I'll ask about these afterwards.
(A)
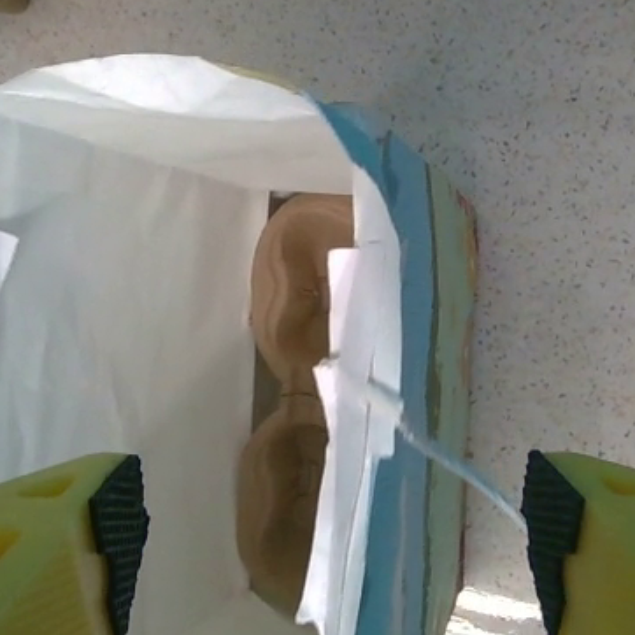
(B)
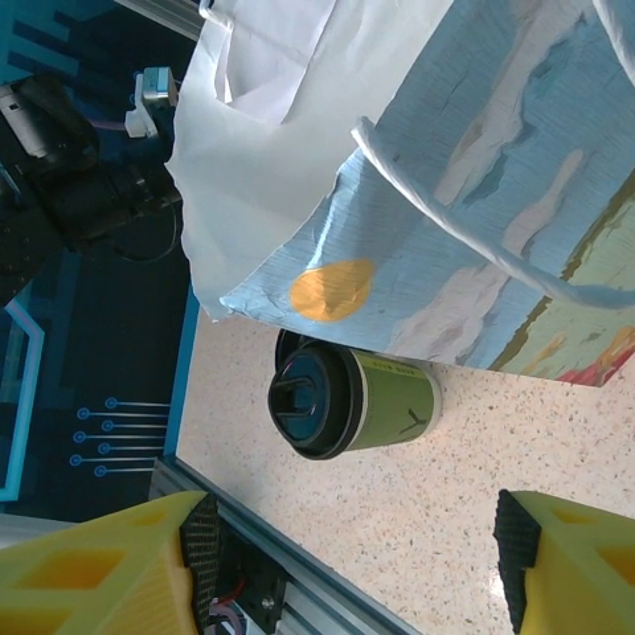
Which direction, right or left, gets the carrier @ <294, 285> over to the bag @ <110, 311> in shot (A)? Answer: Left
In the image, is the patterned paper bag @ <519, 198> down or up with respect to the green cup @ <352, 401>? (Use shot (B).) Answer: Up
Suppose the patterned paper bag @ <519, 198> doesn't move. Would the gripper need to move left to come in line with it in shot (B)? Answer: Nope
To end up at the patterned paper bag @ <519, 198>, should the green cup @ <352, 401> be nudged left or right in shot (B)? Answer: Right
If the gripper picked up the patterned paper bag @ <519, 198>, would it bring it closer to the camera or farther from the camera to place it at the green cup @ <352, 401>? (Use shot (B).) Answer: Farther
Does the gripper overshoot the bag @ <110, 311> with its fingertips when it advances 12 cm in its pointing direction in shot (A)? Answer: Nope
